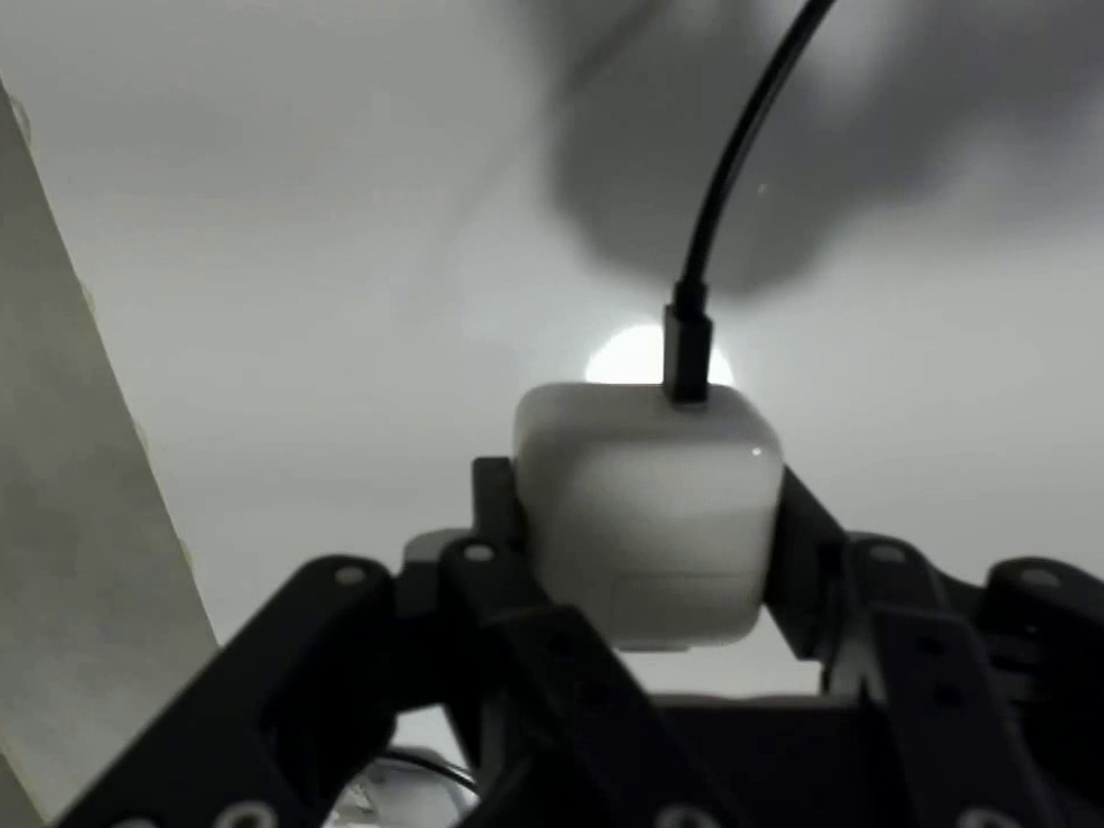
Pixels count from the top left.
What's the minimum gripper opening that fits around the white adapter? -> That'd be about 4.2 centimetres.
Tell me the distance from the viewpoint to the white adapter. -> It's 13.9 centimetres away.
